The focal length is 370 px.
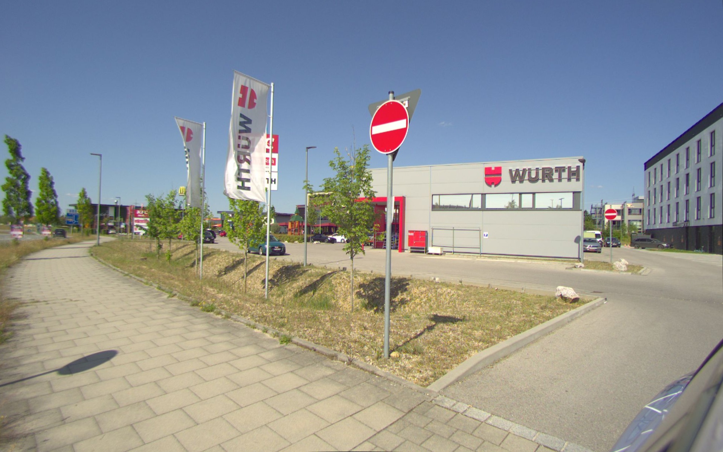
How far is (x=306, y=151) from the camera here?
1932 cm

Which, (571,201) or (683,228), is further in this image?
(683,228)

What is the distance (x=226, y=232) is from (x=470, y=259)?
1461cm

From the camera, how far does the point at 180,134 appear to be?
54.8ft

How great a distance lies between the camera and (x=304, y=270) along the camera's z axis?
1795cm

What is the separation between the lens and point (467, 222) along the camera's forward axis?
27.8 metres

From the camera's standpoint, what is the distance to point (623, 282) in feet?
45.0

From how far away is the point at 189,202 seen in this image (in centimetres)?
1745

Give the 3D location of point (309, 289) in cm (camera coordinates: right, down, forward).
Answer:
(-199, 272, 1571)

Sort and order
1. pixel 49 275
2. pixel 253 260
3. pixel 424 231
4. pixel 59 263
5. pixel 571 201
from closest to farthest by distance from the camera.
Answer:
pixel 49 275 → pixel 59 263 → pixel 253 260 → pixel 571 201 → pixel 424 231

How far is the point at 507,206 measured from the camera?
26.6 meters

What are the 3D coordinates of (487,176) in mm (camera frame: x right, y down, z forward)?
(9480, -3144, 27057)

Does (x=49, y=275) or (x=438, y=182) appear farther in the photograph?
(x=438, y=182)

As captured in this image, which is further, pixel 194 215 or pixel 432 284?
pixel 194 215

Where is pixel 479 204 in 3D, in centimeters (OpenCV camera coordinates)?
(906, -120, 2756)

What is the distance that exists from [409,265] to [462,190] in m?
10.9

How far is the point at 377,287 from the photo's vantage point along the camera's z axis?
44.8 ft

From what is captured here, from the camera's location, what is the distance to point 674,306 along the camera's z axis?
894cm

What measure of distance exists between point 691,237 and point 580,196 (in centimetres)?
3457

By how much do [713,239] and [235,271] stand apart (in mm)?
48169

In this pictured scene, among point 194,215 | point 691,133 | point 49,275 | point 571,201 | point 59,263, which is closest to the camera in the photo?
point 49,275

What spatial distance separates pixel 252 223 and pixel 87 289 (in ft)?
26.1

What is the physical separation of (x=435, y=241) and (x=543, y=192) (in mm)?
8192
